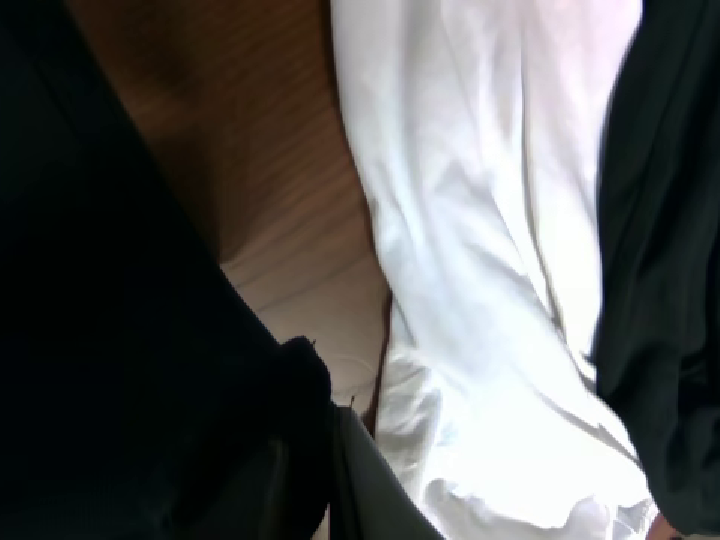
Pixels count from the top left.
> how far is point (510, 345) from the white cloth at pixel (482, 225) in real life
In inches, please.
2 in
